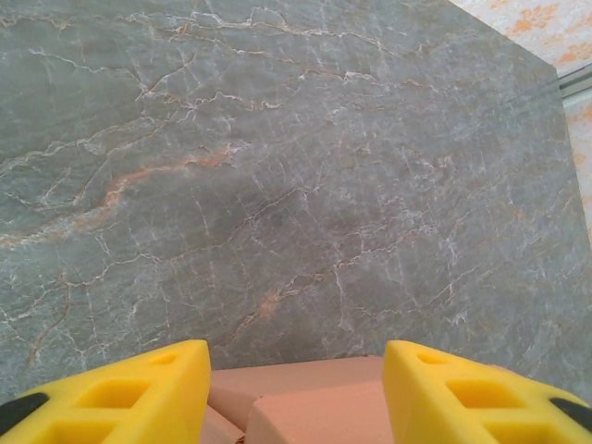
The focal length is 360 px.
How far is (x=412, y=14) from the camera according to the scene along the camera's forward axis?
0.39 metres

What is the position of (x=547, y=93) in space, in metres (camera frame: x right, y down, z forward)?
(0.396, -0.200, 0.558)

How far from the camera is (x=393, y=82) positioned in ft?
1.15

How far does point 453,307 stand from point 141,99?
31.2 centimetres

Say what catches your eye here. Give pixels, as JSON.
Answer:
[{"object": "paper box", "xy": [306, 402]}]

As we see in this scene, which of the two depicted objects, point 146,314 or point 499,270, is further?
point 499,270

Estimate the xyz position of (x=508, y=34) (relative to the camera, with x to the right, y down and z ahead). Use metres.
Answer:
(0.307, -0.266, 0.510)

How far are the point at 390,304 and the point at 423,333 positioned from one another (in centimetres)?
4.6

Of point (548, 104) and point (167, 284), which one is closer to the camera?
point (167, 284)

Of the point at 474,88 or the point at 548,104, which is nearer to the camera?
the point at 474,88

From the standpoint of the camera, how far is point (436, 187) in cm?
35.8

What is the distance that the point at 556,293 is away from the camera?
45.9cm

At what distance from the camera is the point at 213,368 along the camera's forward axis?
0.689ft

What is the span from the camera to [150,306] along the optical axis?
0.649ft

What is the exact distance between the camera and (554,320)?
44.4 centimetres

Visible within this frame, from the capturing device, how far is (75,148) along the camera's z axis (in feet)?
0.63

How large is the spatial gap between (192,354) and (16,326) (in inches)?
5.33

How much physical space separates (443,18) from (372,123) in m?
0.21
